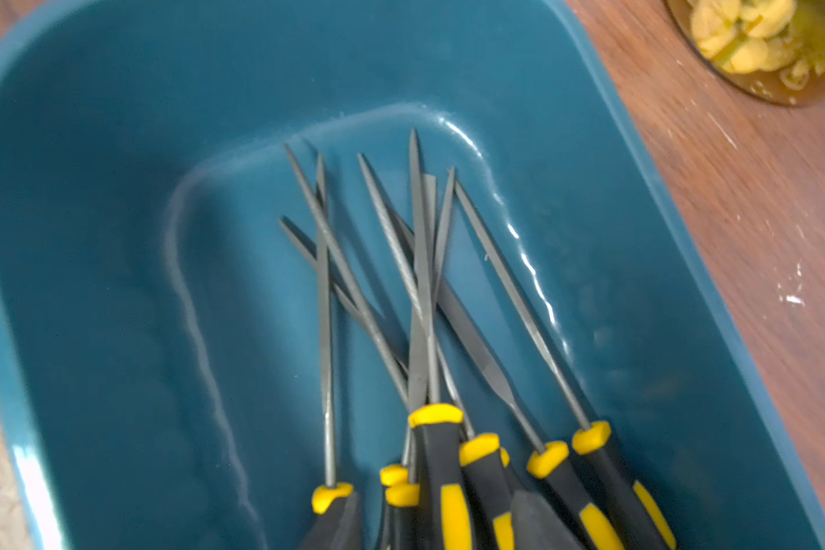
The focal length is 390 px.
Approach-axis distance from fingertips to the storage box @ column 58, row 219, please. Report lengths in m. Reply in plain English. Measured along the approach axis, the fingertips are short of the storage box @ column 58, row 219 by 0.035 meters.
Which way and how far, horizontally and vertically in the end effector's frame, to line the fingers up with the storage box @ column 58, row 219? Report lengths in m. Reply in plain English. The in-plane displacement from the gripper axis to the storage box @ column 58, row 219 amounts to 0.097 meters left and 0.060 meters up.
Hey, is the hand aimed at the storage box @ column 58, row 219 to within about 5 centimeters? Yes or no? No
